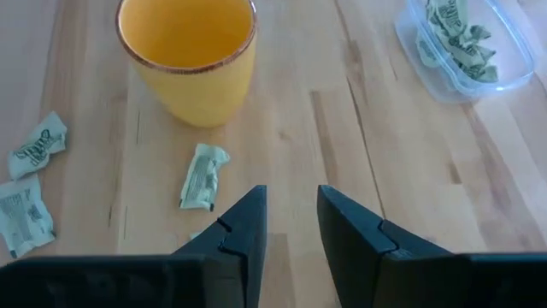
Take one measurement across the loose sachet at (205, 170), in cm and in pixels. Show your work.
True size ~ 5.6 cm
Opposite edges: (194, 208), (214, 145)
Size in pixels = sqrt((214 - 194)**2 + (208 - 145)**2) = 66 px
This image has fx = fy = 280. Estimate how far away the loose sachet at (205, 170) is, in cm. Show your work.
Distance = focal length * true size / size in pixels = 280 * 5.6 / 66 = 23.8 cm
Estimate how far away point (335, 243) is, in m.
0.09
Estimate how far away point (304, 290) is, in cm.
21.7
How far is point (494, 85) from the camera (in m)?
0.29
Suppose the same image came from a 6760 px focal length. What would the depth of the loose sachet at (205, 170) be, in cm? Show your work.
Distance = focal length * true size / size in pixels = 6760 * 5.6 / 66 = 573.6 cm
